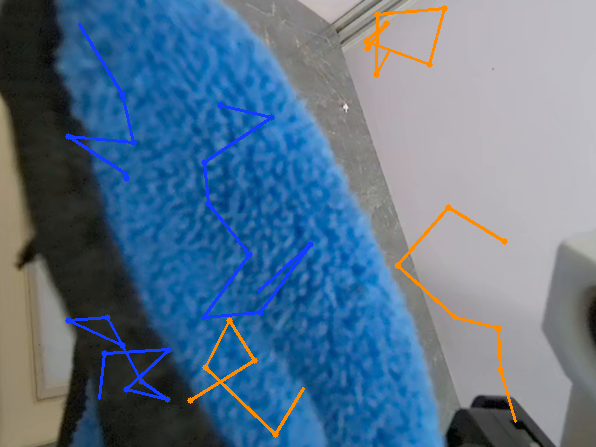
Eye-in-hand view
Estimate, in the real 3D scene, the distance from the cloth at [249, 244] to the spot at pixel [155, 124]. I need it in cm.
A straight line from the cloth at [249, 244] to the spot at pixel [155, 124] would be 1.9 cm long.
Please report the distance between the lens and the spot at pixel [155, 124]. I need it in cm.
The spot at pixel [155, 124] has a depth from the camera of 6.2 cm.
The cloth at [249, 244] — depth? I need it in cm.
The scene depth at the cloth at [249, 244] is 6.3 cm.
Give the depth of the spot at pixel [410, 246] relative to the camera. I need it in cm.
As far as I can tell, the spot at pixel [410, 246] is 73.1 cm from the camera.
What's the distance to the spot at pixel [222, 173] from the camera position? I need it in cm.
The scene depth at the spot at pixel [222, 173] is 6.3 cm.
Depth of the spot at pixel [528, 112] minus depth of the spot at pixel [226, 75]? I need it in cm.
How much farther the spot at pixel [528, 112] is than the spot at pixel [226, 75] from the camera: 59.8 cm.
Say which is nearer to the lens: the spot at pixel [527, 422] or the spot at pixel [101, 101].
In this photo, of the spot at pixel [527, 422] and the spot at pixel [101, 101], the one closer to the camera is the spot at pixel [101, 101].
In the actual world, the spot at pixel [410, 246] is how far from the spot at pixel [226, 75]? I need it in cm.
A string stretched from the spot at pixel [410, 246] to the spot at pixel [226, 75] would measure 69.6 cm.
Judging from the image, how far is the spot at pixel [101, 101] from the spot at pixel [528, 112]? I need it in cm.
The distance of the spot at pixel [101, 101] from the spot at pixel [528, 112] is about 70.9 cm.
